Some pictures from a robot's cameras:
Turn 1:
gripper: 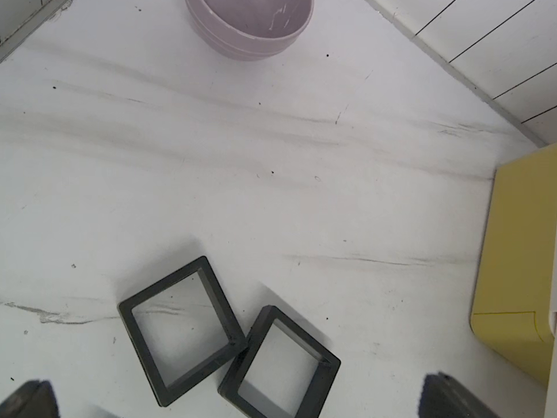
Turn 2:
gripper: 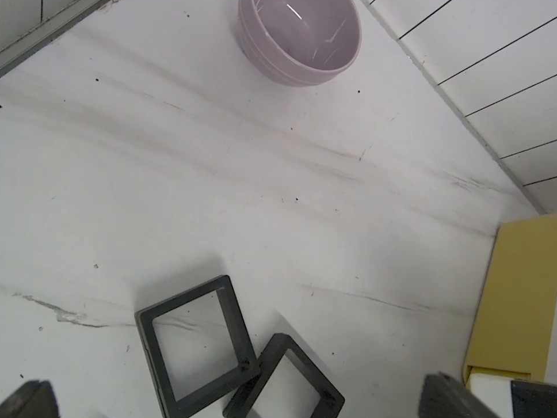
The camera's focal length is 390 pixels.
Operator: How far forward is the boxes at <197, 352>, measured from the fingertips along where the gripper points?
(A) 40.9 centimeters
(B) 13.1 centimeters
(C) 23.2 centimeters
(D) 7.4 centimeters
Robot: B
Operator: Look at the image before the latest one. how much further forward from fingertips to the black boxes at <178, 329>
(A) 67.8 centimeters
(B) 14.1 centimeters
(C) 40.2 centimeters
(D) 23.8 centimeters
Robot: B
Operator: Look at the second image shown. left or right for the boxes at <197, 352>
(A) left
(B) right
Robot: A
